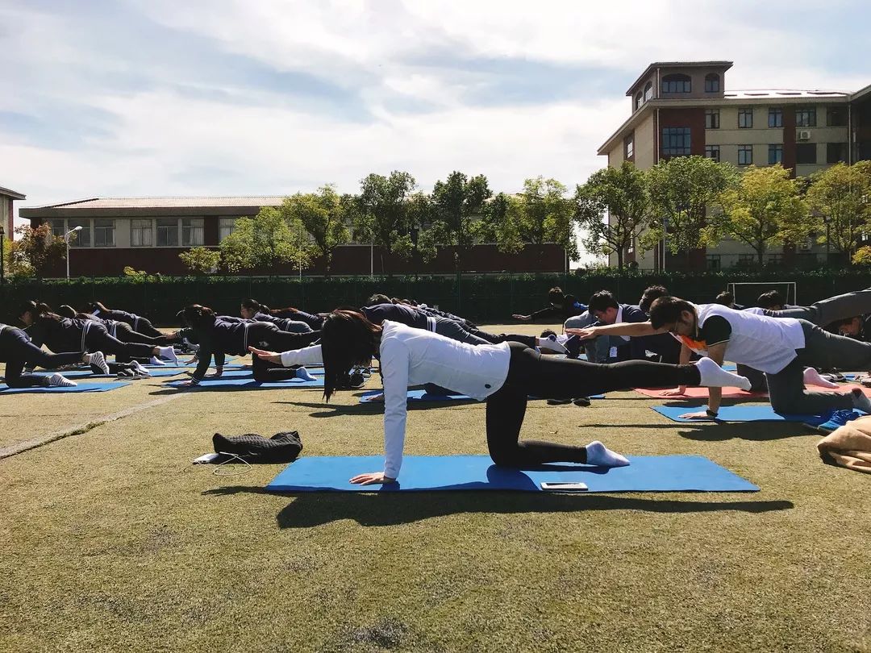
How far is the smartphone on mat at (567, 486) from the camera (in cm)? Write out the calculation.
Opposite edges: (540, 486), (587, 486)
Real span ≈ 30.5 cm
Span in the image = 587 − 540 = 47 px
Focal length ≈ 680 px
Distance from the camera = focal length × real span / span in the image = 680 × 30.5 / 47 = 441.3 cm
